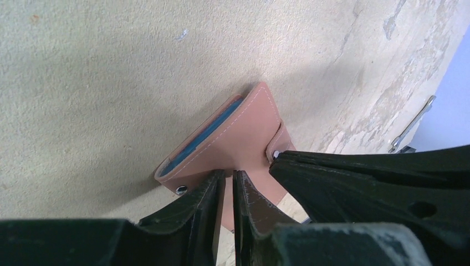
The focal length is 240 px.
Estimate how far from the lens the light blue credit card is. (Unit: centimeters) Leave out the unit.
Answer:
13.6
sideways offset the card holder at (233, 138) vs gripper
(Unit: centimeters)
Answer:
right: 0.5
Horizontally speaking, is the light blue credit card right of the tool tip? Yes or no?
Answer:
No.
Along the approach direction, how far must the gripper still advance to reach the card holder, in centimeters? Leave out the unit.
Answer:
1.2
